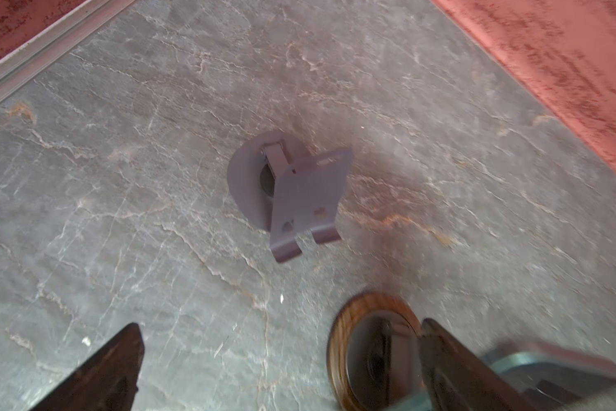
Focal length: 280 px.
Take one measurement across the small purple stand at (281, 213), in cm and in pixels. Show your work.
True size ≈ 10.7 cm
Edge pixels: (275, 258), (294, 136)
Size in the image = √((294 - 275)² + (258 - 136)²) = 123 px
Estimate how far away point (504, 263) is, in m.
0.294
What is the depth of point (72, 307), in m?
0.189
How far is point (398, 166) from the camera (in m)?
0.288
